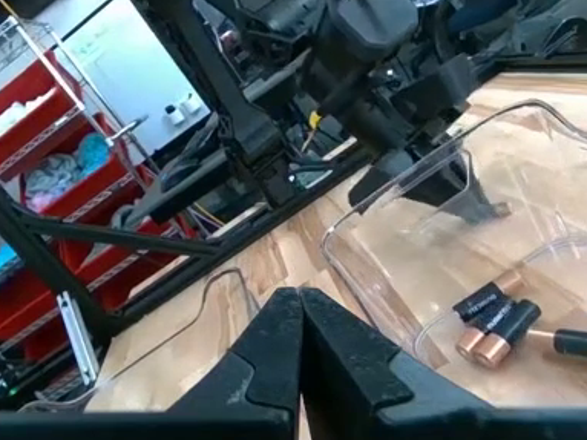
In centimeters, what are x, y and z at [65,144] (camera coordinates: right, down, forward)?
(-110.3, -36.3, 232.5)

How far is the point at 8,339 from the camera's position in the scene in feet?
7.802

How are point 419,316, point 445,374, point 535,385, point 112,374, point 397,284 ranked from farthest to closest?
point 112,374 → point 397,284 → point 419,316 → point 445,374 → point 535,385

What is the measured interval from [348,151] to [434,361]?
50.9cm

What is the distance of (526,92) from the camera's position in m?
0.639

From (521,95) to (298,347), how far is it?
0.649m

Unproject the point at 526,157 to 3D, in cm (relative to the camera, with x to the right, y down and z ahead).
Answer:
(22.8, -6.2, 50.8)

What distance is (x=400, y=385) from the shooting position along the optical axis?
64 mm

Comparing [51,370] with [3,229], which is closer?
[3,229]

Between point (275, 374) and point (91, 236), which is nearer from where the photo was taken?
point (275, 374)

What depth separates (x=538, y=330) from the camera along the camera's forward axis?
0.322 metres

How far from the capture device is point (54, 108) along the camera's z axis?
220.1cm

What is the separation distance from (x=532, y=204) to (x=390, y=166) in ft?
0.421

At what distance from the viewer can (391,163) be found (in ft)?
1.363

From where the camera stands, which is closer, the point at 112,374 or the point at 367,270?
the point at 367,270

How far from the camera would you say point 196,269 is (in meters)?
0.775

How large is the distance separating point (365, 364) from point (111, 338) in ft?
2.580

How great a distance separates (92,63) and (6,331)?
56.32 inches

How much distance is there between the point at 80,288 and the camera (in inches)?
29.56

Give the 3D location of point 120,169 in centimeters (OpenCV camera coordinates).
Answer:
(-80.5, -23.5, 225.9)

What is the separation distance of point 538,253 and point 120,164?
212.9 centimetres

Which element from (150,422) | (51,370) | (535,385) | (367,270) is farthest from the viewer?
(51,370)

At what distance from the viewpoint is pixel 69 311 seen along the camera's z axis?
72.8 centimetres
